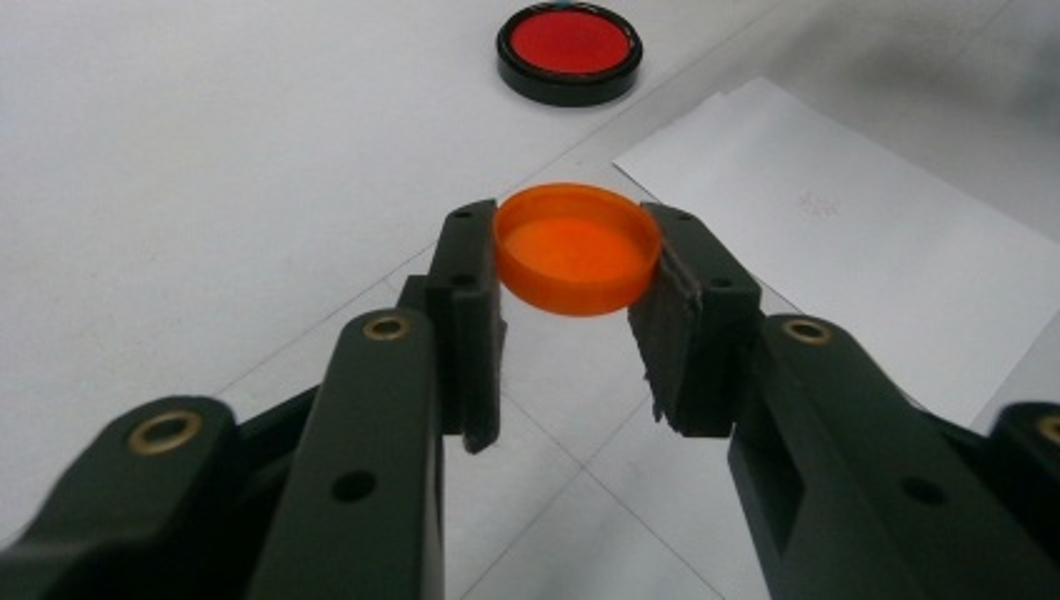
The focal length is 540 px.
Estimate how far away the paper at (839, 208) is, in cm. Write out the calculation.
Actual size ≈ 15.5 cm
Edge pixels: (705, 103), (1024, 352)
Apparent size = √((1024 - 705)² + (352 - 103)²) = 405 px
Depth = focal length · actual size / apparent size = 540 · 15.5 / 405 = 20.7 cm
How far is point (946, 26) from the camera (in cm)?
30.1
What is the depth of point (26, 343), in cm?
17.0
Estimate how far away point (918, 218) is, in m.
0.22
